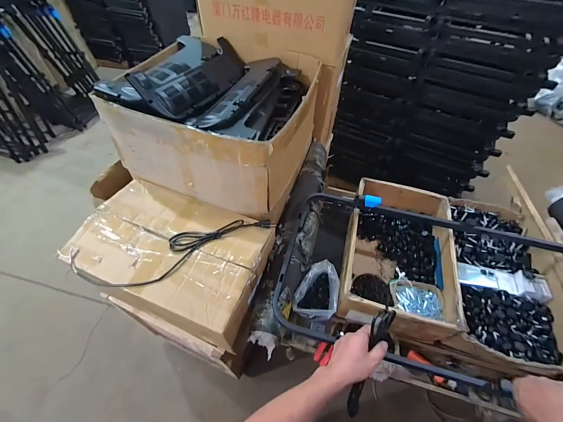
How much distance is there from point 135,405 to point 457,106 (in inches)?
87.68

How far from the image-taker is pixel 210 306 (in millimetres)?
680

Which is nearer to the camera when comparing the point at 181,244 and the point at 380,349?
the point at 380,349

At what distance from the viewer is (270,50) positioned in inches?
39.67

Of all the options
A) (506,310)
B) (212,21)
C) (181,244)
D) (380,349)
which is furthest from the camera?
(212,21)

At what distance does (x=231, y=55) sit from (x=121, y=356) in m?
1.901

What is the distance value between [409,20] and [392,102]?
0.392 m

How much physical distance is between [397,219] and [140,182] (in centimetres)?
99.7

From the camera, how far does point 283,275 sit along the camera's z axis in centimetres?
77.5

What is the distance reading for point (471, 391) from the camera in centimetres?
82.7

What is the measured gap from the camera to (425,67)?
1.329 metres

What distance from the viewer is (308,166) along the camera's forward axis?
1.103m

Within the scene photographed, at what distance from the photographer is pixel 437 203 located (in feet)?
3.433

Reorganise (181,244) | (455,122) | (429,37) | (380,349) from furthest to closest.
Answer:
(455,122) > (429,37) > (181,244) > (380,349)

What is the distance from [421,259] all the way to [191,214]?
85.0 cm

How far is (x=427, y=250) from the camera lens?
101.4cm

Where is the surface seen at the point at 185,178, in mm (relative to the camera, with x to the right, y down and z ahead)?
(-307, -105, 850)

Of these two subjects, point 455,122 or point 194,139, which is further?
point 455,122

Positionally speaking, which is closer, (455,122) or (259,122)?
(259,122)

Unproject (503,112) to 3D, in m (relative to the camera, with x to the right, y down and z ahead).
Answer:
(1.081, -0.479, 1.298)

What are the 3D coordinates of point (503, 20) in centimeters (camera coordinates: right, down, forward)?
(91.9, -78.8, 110.1)

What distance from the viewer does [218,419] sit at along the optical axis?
48.97 inches

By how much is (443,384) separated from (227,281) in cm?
73.5
